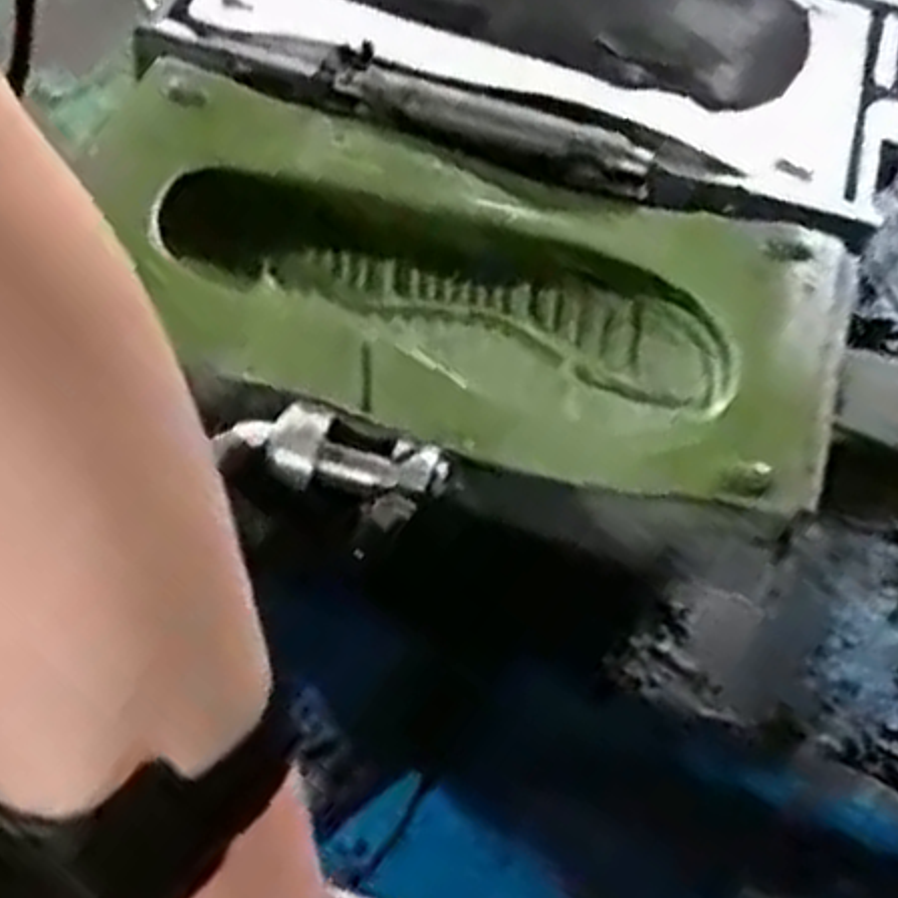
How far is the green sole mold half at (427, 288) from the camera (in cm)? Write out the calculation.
Endpoints: (89, 180), (838, 381)
Real size ~ 36.7 cm
Apparent size = sqrt((838 - 89)**2 + (381 - 180)**2) = 776 px
Focal length ~ 1490 px
Depth = focal length * real size / apparent size = 1490 * 36.7 / 776 = 70.5 cm
